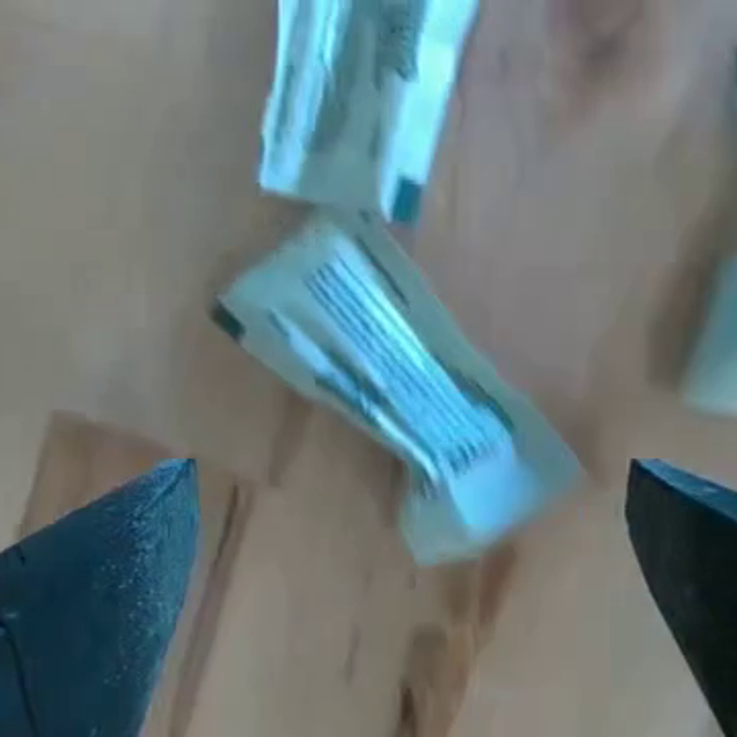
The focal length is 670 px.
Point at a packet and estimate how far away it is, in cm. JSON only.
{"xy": [332, 310], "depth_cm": 11.3}
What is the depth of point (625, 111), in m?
0.113
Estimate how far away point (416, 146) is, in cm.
11.1
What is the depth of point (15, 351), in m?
0.119
